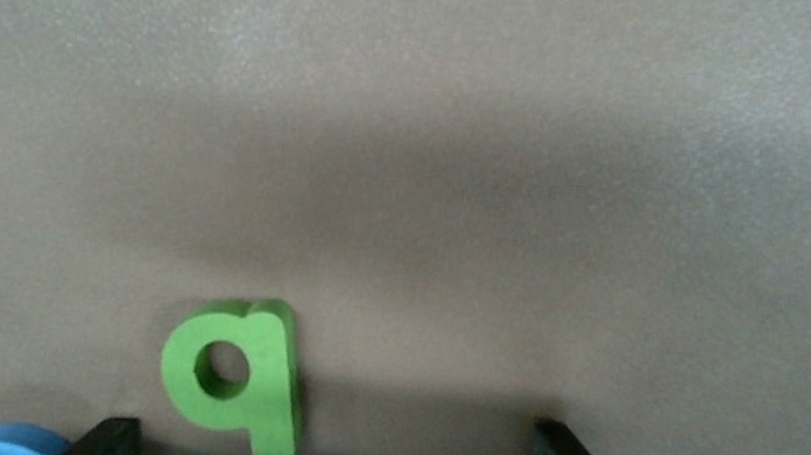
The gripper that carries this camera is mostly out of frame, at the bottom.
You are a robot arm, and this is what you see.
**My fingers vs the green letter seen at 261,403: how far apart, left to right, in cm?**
1.1 left

